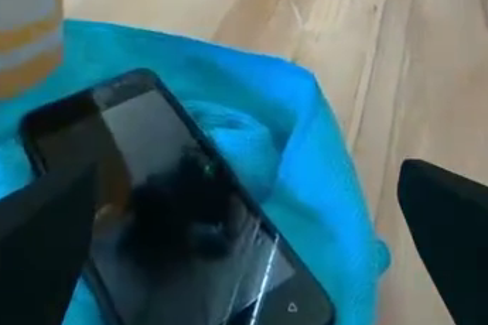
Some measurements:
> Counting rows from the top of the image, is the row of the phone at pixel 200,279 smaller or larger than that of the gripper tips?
The row number is larger for the phone at pixel 200,279.
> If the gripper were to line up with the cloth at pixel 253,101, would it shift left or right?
Right.
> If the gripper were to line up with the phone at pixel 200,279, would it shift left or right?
Left.
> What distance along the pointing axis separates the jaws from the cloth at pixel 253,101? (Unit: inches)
About 5 inches.
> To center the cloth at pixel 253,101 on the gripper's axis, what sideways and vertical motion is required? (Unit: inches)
Right: 1 inch / down: 1 inch.
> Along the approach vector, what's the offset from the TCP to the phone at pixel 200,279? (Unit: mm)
About 42 millimeters.
